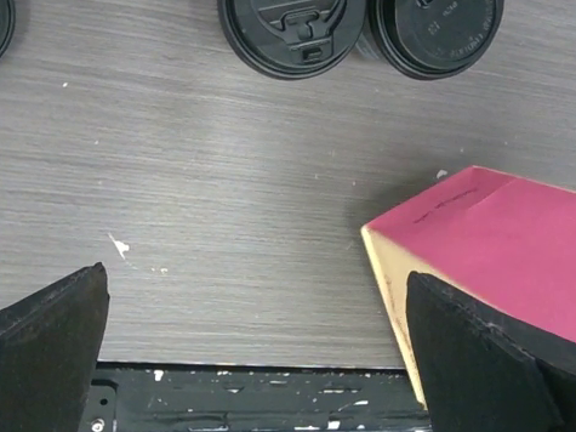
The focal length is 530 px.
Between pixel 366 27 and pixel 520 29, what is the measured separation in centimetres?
19.4

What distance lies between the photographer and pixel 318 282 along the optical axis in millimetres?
464

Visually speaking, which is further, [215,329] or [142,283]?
[215,329]

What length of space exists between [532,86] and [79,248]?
1.352 ft

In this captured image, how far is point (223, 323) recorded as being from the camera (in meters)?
0.448

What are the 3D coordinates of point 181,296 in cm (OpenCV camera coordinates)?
(-8.9, 6.7, 43.1)

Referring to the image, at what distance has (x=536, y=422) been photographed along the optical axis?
8.1 centimetres

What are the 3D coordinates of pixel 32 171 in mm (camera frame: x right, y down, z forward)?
(-188, -33, 376)

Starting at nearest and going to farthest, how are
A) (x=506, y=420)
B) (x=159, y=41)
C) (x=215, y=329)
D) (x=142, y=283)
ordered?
(x=506, y=420) < (x=159, y=41) < (x=142, y=283) < (x=215, y=329)

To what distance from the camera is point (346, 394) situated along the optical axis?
0.501m

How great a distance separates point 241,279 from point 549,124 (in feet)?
1.035

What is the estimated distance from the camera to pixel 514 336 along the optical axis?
96 millimetres

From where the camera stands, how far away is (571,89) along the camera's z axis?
48.8 centimetres

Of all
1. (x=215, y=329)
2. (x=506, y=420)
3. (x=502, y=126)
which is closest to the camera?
(x=506, y=420)

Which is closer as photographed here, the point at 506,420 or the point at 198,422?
the point at 506,420

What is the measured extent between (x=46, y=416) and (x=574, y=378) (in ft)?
0.319

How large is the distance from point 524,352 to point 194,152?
34.5 cm

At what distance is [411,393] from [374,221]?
19.7 cm

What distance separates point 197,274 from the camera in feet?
1.411

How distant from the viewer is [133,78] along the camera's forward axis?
38.0cm

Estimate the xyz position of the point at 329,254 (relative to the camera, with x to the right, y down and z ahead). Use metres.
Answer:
(0.035, 0.033, 0.460)

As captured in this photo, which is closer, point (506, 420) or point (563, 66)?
point (506, 420)

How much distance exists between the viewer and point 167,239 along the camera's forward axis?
41.6 centimetres
